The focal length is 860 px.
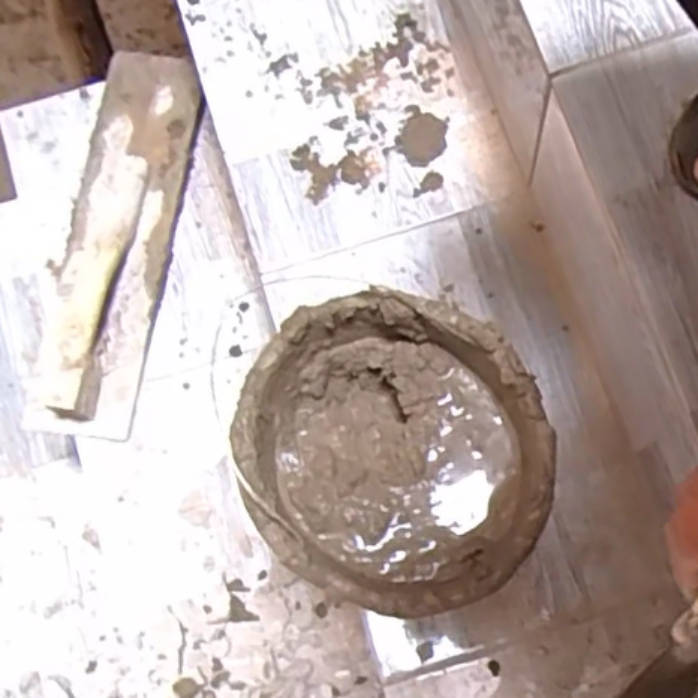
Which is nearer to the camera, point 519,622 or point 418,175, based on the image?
point 519,622

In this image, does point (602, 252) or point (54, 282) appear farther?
point (54, 282)

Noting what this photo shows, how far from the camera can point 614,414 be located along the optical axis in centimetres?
76.9

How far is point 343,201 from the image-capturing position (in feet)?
2.83

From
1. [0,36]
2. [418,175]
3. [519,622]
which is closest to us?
[519,622]

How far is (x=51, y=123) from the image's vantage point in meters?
1.11

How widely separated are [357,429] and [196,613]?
0.36m

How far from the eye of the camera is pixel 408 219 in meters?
0.85

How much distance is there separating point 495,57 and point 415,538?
0.51 metres

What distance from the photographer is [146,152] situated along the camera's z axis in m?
1.07

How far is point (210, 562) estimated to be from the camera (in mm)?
949

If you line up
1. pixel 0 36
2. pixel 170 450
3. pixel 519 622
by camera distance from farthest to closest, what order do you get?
pixel 0 36 → pixel 170 450 → pixel 519 622

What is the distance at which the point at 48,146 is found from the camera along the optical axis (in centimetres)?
111.4

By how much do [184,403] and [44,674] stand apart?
1.380 feet

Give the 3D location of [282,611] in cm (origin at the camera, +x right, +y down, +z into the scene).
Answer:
(-7.2, 28.4, 91.6)

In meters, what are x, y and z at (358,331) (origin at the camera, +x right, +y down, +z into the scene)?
(0.008, -0.013, 0.699)

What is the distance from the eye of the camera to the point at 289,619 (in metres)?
0.92

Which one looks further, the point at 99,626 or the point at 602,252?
the point at 99,626

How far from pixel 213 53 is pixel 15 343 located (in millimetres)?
548

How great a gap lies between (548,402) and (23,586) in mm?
757

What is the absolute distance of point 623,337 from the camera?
2.287 feet

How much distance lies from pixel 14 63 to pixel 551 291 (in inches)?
71.89

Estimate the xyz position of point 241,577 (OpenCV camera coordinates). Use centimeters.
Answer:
(-11.8, 25.3, 94.3)
